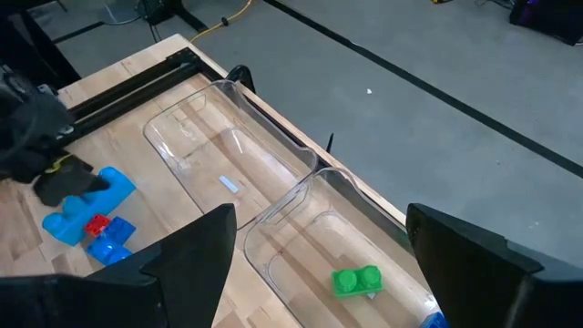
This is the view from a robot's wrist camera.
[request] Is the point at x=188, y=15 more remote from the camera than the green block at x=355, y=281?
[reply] Yes
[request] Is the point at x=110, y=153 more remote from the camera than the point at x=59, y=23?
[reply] No
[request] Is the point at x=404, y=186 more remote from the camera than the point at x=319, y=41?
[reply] No
